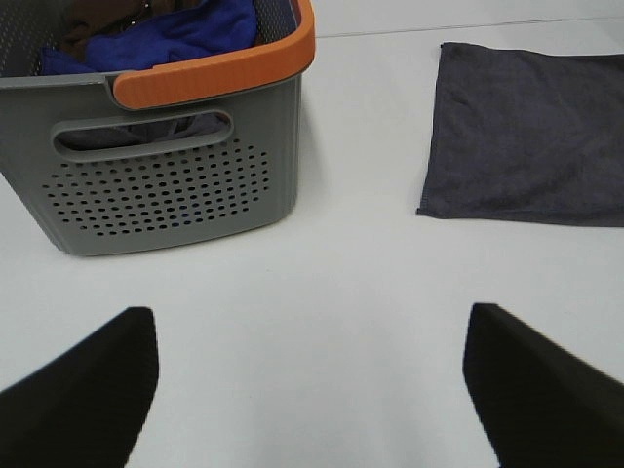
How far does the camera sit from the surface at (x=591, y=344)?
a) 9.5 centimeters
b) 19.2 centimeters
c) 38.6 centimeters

c)

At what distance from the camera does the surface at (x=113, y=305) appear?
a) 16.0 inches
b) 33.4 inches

a)

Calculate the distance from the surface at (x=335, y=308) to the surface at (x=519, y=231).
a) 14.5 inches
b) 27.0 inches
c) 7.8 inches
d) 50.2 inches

c)

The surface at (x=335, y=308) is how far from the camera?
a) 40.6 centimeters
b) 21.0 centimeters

a)

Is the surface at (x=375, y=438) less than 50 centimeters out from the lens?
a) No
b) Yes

b)

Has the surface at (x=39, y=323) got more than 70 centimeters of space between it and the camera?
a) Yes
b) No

b)

